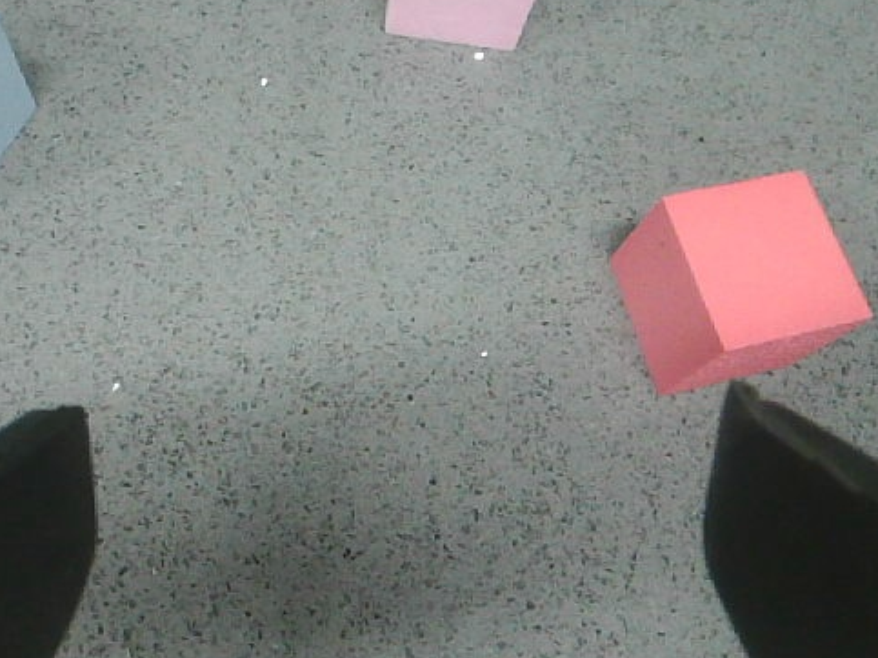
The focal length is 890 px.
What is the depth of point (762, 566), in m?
0.09
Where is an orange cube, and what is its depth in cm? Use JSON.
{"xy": [737, 282], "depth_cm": 32.1}
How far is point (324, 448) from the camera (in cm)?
33.7
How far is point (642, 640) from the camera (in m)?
0.32
